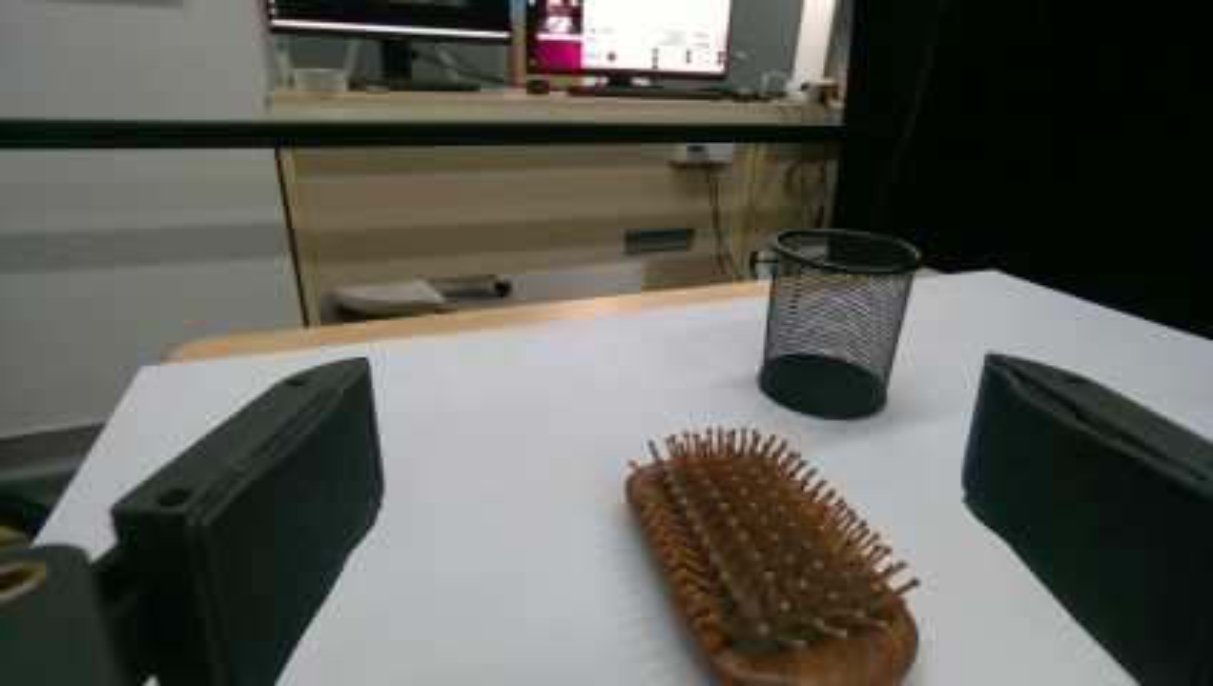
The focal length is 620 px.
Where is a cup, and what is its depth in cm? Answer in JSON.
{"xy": [839, 270], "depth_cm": 34.3}
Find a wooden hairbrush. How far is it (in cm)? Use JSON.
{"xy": [768, 553], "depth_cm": 22.7}
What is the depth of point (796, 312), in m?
0.371
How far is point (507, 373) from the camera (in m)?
0.421
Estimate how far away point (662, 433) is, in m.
0.357
